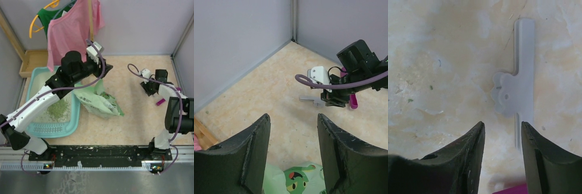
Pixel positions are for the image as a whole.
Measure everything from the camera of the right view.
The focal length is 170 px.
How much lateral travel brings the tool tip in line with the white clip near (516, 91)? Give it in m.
0.013 meters right.
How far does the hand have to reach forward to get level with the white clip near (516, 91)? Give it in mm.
Approx. 41 millimeters.
